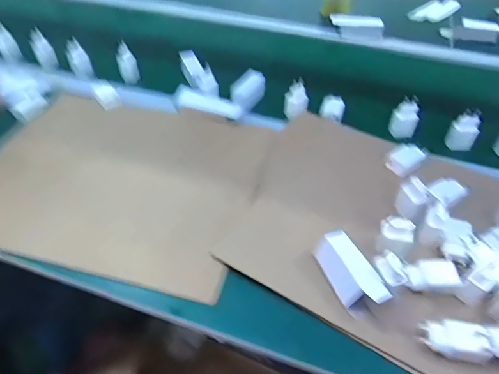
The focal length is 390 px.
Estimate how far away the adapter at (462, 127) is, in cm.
74.0
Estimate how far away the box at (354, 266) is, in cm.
52.9
